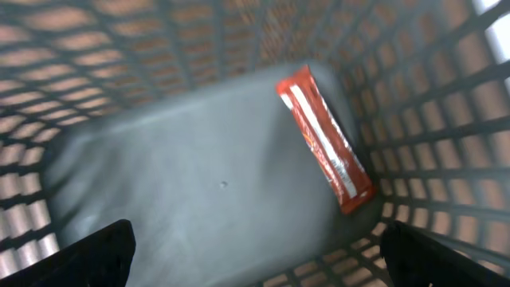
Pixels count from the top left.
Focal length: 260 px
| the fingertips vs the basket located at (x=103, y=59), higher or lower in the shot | lower |
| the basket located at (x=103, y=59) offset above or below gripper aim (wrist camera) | up: 1.8 inches |
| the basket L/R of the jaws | left |
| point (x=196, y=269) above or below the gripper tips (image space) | below |
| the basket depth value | 7.4 inches |
